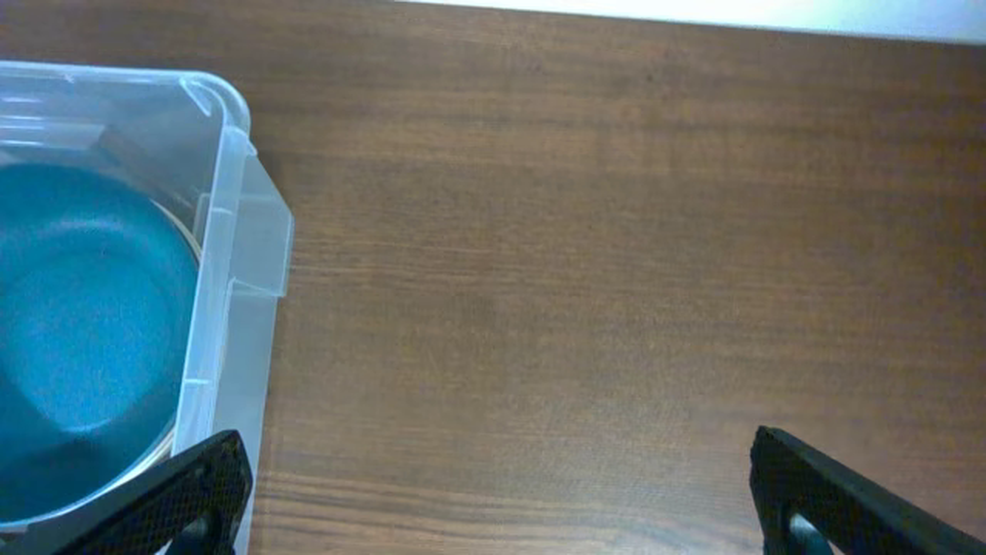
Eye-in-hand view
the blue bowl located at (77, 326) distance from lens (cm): 33
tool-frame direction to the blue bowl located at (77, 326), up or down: down
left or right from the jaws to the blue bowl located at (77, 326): left
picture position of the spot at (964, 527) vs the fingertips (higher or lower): lower
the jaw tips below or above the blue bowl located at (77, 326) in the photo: below
